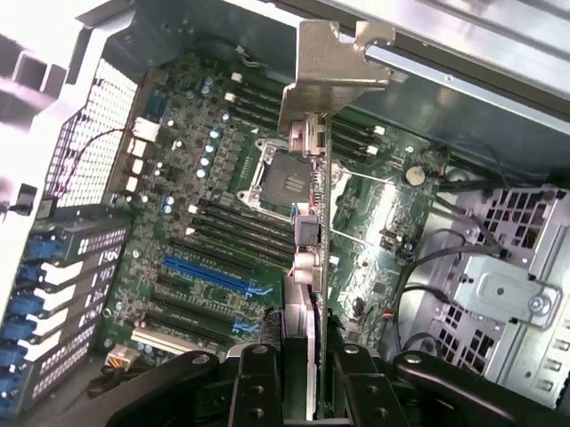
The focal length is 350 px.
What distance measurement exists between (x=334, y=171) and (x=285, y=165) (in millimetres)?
49

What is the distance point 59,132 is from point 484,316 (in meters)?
0.34

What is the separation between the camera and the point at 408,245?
1.191ft

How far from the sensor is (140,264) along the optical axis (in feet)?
1.18

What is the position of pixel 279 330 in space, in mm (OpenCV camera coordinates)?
(-2, 41, 128)

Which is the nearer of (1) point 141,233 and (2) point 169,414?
(2) point 169,414

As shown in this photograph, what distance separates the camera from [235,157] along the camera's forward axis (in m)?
0.35

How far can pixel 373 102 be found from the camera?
1.033ft

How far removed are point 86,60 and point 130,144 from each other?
0.11 m

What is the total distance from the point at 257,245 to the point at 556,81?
14.09 inches

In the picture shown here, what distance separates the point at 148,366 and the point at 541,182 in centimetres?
44.5

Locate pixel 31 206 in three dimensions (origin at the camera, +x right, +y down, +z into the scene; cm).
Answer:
(-15.0, -0.6, 20.6)

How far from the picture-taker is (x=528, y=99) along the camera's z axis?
210mm

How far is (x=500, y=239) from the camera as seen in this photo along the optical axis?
1.116ft

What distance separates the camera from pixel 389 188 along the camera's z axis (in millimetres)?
310

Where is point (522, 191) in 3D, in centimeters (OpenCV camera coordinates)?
(22.6, -2.5, 33.0)

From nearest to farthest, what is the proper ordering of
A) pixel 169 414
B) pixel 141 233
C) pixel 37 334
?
pixel 169 414, pixel 37 334, pixel 141 233

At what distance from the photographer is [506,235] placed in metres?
0.33

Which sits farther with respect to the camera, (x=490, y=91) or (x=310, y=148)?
(x=490, y=91)

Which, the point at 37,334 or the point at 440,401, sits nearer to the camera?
the point at 440,401

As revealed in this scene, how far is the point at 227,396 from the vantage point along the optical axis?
0.10 m

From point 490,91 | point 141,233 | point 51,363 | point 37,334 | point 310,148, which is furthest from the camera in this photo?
point 141,233

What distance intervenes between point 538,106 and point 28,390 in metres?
0.40
